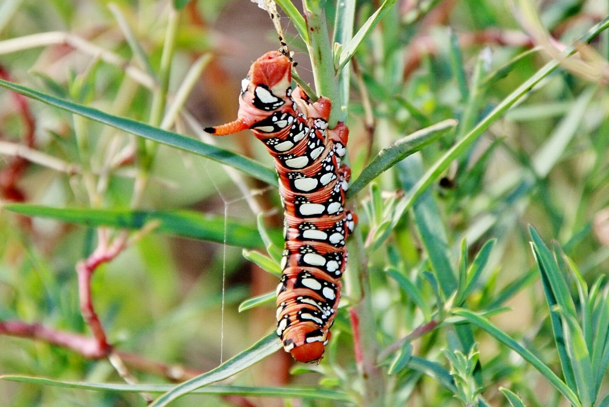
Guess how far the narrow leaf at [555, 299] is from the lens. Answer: 0.242m
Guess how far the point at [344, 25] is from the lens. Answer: 0.232m
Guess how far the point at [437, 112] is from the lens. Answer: 0.329m
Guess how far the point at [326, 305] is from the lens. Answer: 0.243m
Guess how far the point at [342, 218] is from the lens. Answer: 0.238m
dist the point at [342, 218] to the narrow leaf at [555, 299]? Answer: 0.059m
